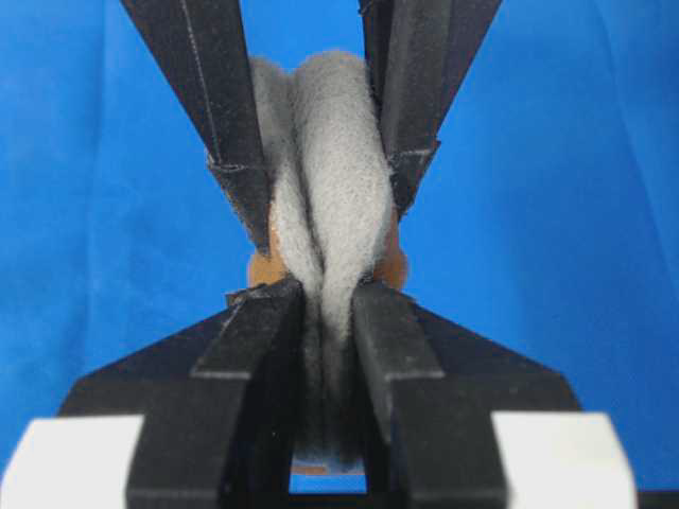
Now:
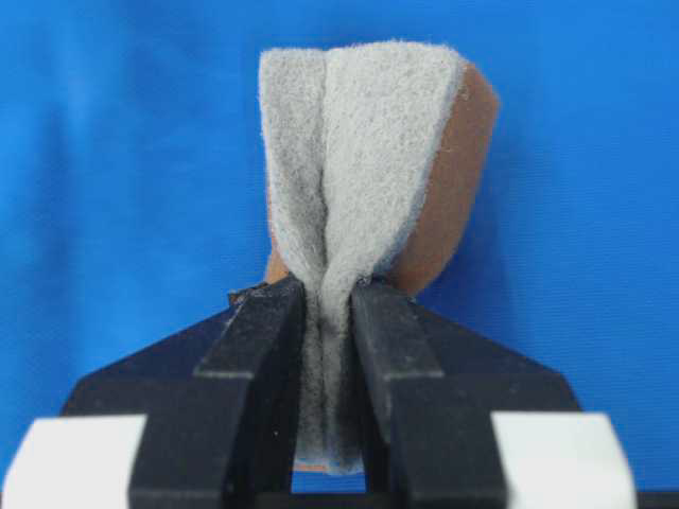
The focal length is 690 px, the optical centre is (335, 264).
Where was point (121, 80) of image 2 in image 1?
[106, 278]
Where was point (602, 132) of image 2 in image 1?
hidden
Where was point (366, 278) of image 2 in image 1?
moved
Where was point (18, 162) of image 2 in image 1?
[36, 328]
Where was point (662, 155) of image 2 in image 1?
hidden
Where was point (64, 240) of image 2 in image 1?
[63, 377]
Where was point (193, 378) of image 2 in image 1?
on the gripper
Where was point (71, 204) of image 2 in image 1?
[69, 354]
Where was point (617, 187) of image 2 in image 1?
hidden
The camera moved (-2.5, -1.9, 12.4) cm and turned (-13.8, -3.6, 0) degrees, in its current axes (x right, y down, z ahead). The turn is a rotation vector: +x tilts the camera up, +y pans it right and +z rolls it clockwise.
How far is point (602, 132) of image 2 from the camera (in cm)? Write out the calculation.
Match in image 1: hidden, so can't triangulate
Estimated depth ≈ 19.0 cm
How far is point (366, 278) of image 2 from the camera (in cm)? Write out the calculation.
Match in image 1: it moved, so can't triangulate
Estimated depth ≈ 14.4 cm
